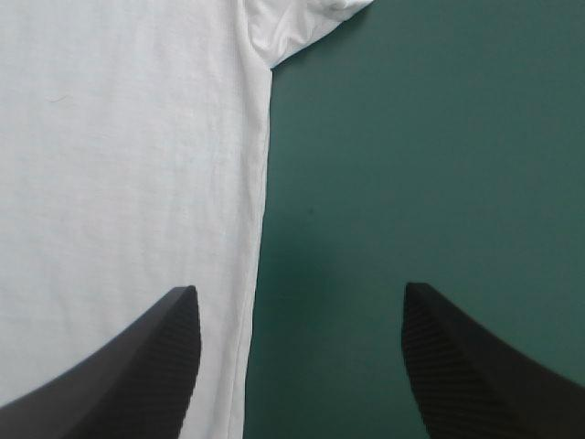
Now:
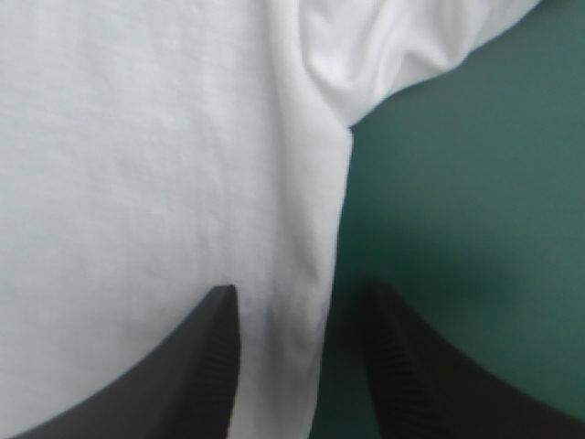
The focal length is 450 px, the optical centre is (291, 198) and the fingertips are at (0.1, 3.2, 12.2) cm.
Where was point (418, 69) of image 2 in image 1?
[294, 45]
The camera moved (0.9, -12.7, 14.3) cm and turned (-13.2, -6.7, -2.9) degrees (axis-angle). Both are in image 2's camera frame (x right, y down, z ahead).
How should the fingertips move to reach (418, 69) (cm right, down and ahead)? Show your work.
Same point in image 1: (294, 45)
Lens distortion: small
Without the rotation = (294, 45) rotated by (13.2, 6.7, 2.9) degrees = (362, -83)
Shift in y = -83 − 69 = -152 px
Pixels from centre = -83 − 198 = -281 px
Depth = (focal length × move down − pixels from centre × move ahead) ÷ shift = (450 × (-12.7) − (-281) × 14.3) ÷ (-152) = (-5715 − (-4018.3)) ÷ (-152) = -1696.7 ÷ (-152) = 11.2 cm
Right of the camera = (x − centre x) × depth ÷ focal length = (418 − 291) × 11.2 ÷ 450 = 3.2 cm
Down from the camera = (y − centre y) × depth ÷ focal length = (69 − 198) × 11.2 ÷ 450 = -3.2 cm
Offset = (right, down, depth) − fingertips = (3.2, -3.2, 11.2) − (0.1, 3.2, 12.2) = (3.1, -6.4, -1.0) cm
Would closing now pinch that exact spot? no
